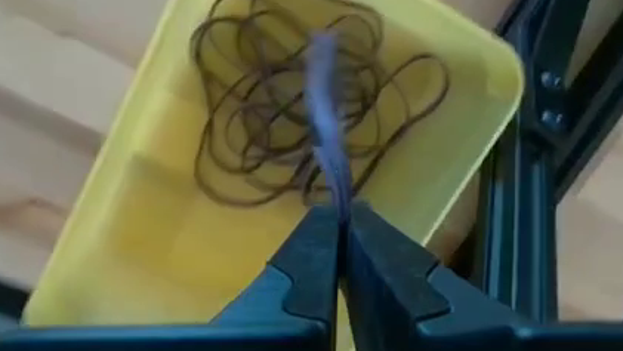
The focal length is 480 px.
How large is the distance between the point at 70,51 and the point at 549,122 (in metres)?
0.206

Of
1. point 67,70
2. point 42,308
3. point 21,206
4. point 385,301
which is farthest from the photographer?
point 21,206

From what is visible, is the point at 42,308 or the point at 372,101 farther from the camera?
the point at 372,101

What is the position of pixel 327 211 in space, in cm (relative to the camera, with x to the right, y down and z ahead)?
(0.3, 0.7, 10.0)

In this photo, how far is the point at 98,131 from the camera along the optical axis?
22.5 centimetres

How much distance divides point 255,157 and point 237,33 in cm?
6.1

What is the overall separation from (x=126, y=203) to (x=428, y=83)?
0.526ft

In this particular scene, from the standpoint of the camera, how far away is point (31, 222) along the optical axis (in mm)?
237

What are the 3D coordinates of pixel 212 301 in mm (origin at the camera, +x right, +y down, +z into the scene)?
(-54, 68, 267)

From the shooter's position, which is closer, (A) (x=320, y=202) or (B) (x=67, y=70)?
(B) (x=67, y=70)

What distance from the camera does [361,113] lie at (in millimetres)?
235

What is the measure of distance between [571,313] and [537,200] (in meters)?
0.168

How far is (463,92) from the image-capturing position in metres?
0.209

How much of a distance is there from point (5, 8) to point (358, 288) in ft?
0.668

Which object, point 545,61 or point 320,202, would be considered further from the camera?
point 320,202

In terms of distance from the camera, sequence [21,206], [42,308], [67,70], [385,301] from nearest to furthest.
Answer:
[385,301] < [42,308] < [67,70] < [21,206]

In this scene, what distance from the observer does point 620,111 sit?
0.778 feet

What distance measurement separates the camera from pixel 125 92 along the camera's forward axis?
220mm

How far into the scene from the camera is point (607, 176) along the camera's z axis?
276 mm

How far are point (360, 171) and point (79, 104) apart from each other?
14.0cm

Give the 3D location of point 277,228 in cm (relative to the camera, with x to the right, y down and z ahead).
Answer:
(-1.8, 2.8, 25.6)

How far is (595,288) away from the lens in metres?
0.304

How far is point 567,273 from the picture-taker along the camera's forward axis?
297mm
